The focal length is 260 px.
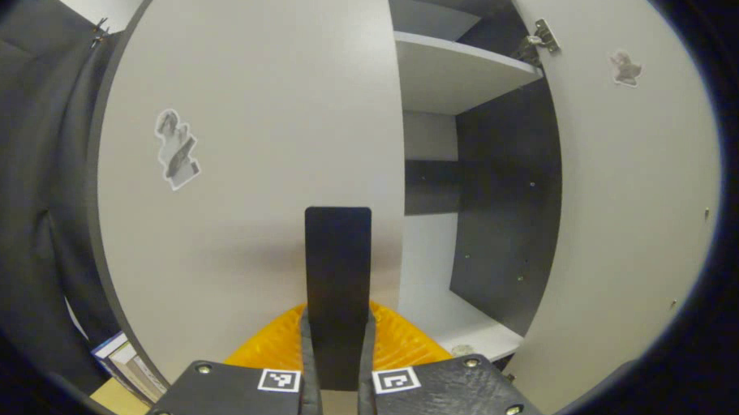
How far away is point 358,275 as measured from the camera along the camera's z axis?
135mm

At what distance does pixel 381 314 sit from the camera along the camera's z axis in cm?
14.4

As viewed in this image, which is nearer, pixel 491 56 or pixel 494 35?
pixel 491 56

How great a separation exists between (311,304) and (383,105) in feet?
0.50

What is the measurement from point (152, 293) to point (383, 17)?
322mm

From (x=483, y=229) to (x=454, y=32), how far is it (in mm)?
423

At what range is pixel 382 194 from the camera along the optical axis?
0.18 meters

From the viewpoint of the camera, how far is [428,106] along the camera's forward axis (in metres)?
0.43

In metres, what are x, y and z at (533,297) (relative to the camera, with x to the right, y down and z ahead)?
(0.251, 0.161, 0.314)

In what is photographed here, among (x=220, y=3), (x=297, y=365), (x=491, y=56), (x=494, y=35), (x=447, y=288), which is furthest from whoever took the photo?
(x=447, y=288)

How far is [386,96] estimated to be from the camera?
170mm

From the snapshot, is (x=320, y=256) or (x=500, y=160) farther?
(x=500, y=160)

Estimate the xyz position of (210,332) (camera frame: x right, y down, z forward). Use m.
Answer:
(-0.120, 0.120, 0.157)

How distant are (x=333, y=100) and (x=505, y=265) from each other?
15.58 inches

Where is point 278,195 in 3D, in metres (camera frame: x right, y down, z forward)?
(-0.058, -0.008, 0.159)

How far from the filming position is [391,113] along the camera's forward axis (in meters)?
0.17

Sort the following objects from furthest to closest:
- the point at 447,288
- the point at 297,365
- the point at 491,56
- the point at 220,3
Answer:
the point at 447,288 → the point at 491,56 → the point at 220,3 → the point at 297,365

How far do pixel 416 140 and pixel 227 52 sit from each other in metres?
0.39

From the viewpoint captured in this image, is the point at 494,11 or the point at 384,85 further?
the point at 494,11

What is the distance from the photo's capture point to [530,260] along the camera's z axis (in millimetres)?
331

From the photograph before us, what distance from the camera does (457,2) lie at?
0.27 metres

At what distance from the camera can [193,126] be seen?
0.444 ft

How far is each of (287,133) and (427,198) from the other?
383 millimetres
